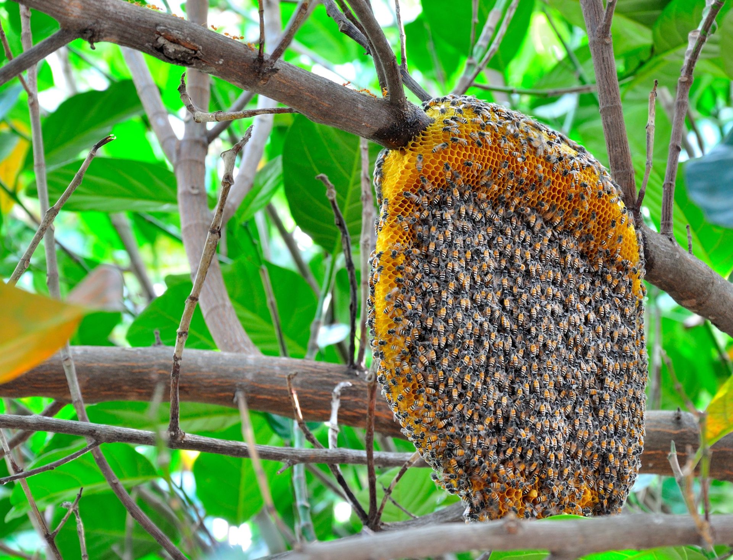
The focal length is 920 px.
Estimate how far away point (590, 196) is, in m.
0.571
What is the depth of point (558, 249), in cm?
57.7
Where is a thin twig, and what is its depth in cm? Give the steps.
Position in the image: (200, 283)
Opposite edges: (168, 432), (250, 127)
Size in the image = √((250 - 168)² + (432 - 127)²) = 316 px
Actual size ≈ 16.0 cm
Distance = focal length × actual size / size in the image = 920 × 16.0 / 316 = 46.6 cm
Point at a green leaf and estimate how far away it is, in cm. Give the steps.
Position in the image: (79, 477)
Opposite edges: (10, 496), (145, 458)
Size in the image = √((145 - 10)² + (496 - 458)²) = 140 px
Actual size ≈ 11.6 cm
Distance = focal length × actual size / size in the image = 920 × 11.6 / 140 = 76.2 cm
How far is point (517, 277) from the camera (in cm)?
55.3
